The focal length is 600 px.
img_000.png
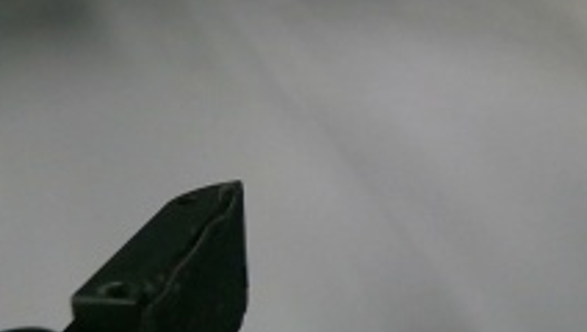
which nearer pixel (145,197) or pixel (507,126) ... Pixel (507,126)
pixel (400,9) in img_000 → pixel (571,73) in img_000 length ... 0.09 m
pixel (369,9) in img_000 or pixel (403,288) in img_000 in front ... Pixel (403,288) in img_000
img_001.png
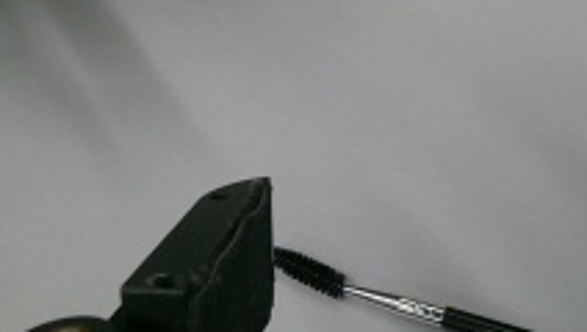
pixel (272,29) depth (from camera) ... 0.24 m
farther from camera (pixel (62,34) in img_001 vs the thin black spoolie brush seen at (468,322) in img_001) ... Pixel (62,34) in img_001
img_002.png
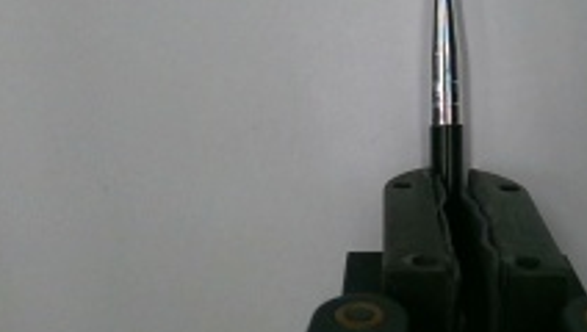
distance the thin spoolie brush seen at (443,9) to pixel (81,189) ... 0.08 m
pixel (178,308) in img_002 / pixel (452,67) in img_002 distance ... 0.07 m
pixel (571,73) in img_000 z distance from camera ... 0.22 m
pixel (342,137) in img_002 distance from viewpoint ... 0.11 m
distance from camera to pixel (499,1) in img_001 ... 0.21 m
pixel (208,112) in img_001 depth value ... 0.23 m
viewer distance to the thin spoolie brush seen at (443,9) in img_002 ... 0.11 m
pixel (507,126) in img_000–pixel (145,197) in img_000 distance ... 0.14 m
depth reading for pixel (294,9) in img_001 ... 0.24 m
